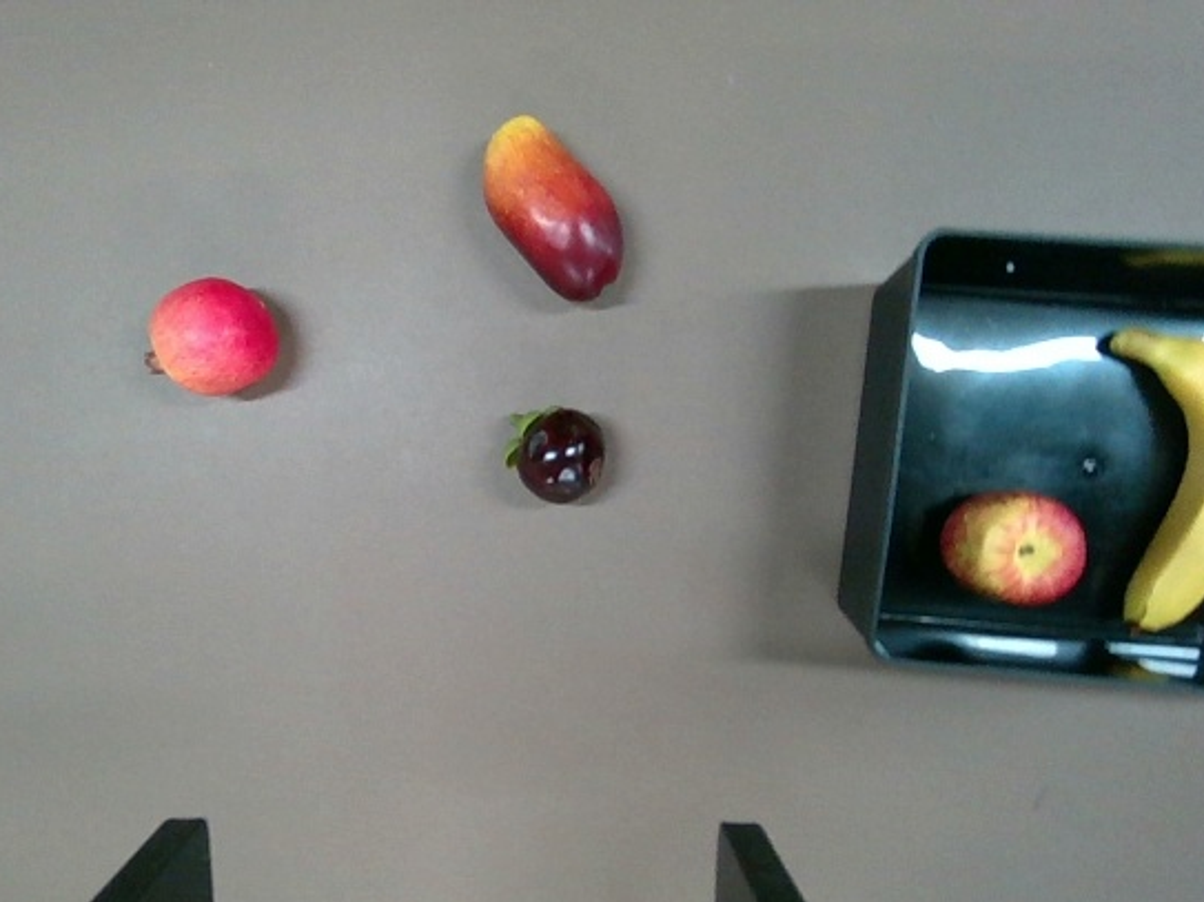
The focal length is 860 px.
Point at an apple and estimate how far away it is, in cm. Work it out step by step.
Position in the image: (1014, 544)
Endpoints: (1013, 490), (1013, 603)
Apparent size = 603 - 490 = 113 px
True size ≈ 6.8 cm
Depth = focal length * true size / apparent size = 860 * 6.8 / 113 = 51.8 cm
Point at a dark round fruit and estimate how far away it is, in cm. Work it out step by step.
Position in the image: (557, 455)
Endpoints: (511, 455), (604, 455)
Apparent size = 604 - 511 = 93 px
True size ≈ 6.0 cm
Depth = focal length * true size / apparent size = 860 * 6.0 / 93 = 55.5 cm
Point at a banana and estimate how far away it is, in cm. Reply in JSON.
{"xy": [1178, 570], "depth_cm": 52.7}
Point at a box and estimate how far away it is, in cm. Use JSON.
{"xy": [994, 388], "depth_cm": 55.9}
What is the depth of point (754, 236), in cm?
56.4
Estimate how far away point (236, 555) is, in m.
0.624
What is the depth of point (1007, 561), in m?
0.508
